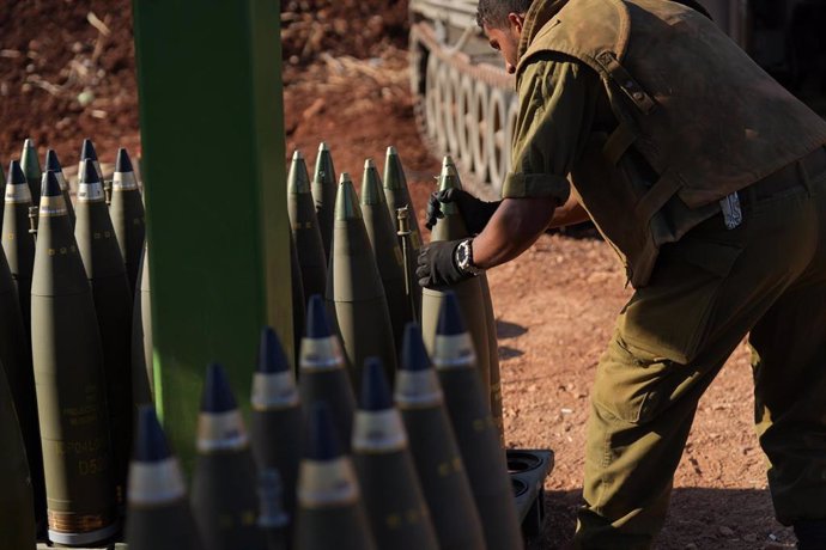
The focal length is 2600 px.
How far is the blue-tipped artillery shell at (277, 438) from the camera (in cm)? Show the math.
Opposite edges: (274, 330), (282, 549)
Physical size ≈ 40.8 cm
Size in the image = √((282 − 274)² + (549 − 330)²) = 219 px
Distance = focal length × physical size ÷ size in the image = 2600 × 40.8 ÷ 219 = 484.4 cm
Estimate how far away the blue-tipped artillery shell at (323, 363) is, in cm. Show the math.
Opposite edges: (311, 296), (346, 452)
Physical size ≈ 31.0 cm
Size in the image = √((346 − 311)² + (452 − 296)²) = 160 px
Distance = focal length × physical size ÷ size in the image = 2600 × 31.0 ÷ 160 = 503.8 cm
